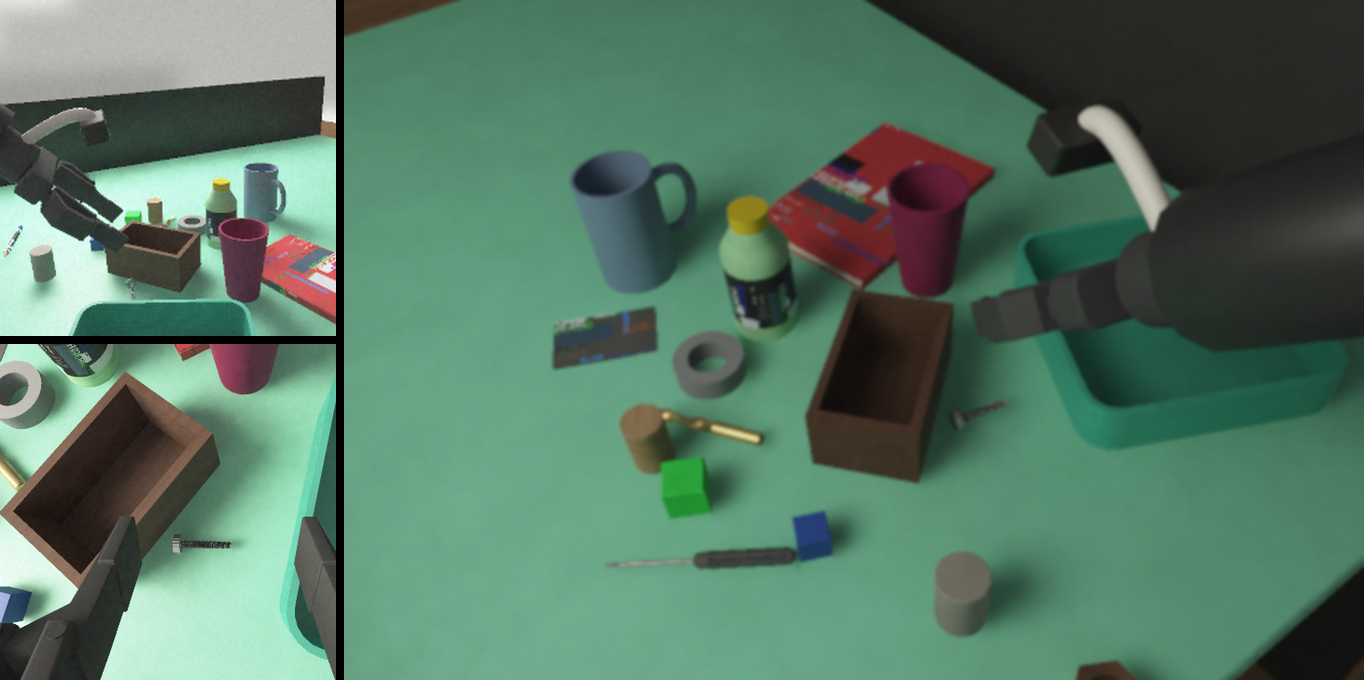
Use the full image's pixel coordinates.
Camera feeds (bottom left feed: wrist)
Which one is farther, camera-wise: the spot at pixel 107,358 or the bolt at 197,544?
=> The spot at pixel 107,358
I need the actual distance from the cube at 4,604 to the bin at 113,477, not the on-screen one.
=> 4.8 inches
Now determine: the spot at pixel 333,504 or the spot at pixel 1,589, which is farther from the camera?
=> The spot at pixel 1,589
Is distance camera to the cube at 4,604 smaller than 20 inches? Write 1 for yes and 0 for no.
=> 1
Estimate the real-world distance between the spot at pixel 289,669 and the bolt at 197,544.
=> 4.3 inches
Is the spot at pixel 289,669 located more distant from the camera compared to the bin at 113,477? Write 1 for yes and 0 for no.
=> 0
